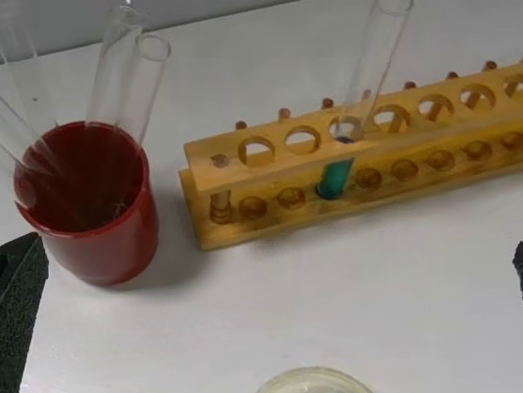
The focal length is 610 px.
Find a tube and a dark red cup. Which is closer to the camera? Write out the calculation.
Tube: pixel (376, 34), depth ~ 30.2 cm
Dark red cup: pixel (84, 192), depth ~ 41.3 cm
Depths: 30.2 < 41.3
Closer to the camera: tube
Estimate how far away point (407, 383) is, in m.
0.401
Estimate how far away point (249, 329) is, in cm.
41.8
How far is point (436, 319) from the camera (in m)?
0.419
